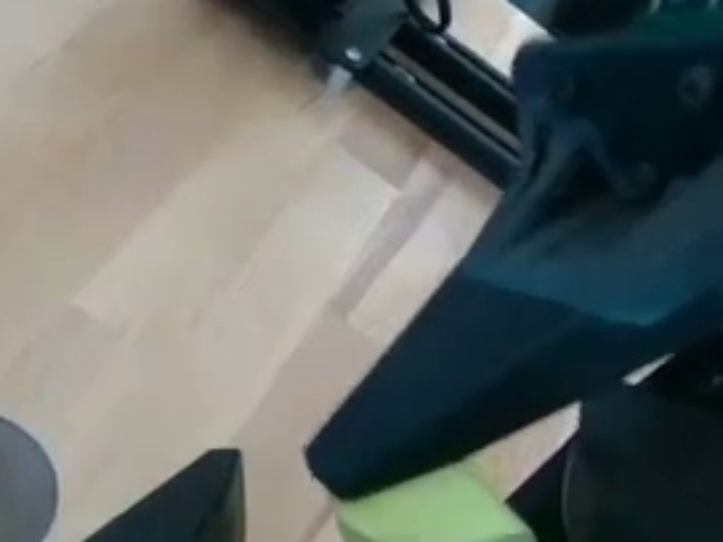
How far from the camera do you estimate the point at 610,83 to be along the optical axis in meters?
0.131

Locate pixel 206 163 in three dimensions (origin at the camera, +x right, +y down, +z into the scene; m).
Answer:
(-0.082, -0.056, 0.458)

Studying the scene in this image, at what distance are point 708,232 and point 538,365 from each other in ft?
0.086

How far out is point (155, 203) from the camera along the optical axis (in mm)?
427

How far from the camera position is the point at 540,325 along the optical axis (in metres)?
0.109

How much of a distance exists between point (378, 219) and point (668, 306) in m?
0.388

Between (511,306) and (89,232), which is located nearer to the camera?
(511,306)

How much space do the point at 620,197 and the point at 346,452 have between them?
0.184ft

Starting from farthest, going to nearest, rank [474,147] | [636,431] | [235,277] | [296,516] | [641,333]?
[474,147] > [235,277] > [296,516] > [636,431] > [641,333]

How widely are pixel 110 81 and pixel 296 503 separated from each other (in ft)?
0.799

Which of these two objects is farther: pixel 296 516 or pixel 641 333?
pixel 296 516

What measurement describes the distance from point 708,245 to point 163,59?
1.393 ft

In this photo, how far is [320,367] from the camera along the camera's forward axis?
1.366ft

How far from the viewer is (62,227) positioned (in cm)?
39.5

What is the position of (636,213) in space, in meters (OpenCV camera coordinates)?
(0.039, -0.008, 0.124)

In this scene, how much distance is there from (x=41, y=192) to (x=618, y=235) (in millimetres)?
339

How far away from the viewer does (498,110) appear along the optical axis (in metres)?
0.574

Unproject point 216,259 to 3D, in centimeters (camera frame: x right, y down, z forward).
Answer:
(-7.2, -0.5, 42.5)

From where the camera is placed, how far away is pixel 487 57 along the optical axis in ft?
2.048

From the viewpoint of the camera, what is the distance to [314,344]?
42.3cm

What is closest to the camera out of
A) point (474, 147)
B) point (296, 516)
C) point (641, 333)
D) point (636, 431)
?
point (641, 333)

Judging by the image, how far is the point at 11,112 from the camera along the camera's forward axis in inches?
16.51

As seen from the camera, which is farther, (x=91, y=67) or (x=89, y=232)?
(x=91, y=67)
